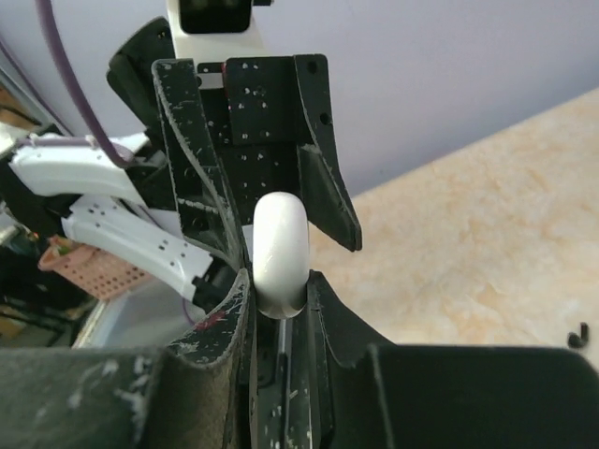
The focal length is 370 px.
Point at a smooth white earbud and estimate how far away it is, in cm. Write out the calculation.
Position in the image: (282, 242)
Edges: (281, 192), (281, 318)
Apparent size = 318 - 192 = 126 px
Actual size ~ 4.5 cm
Depth = focal length * actual size / apparent size = 370 * 4.5 / 126 = 13.2 cm
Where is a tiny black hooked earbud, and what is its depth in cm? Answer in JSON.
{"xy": [581, 340], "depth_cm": 34.5}
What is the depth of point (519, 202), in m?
0.51
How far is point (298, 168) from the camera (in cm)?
23.8
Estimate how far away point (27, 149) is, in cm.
41.0
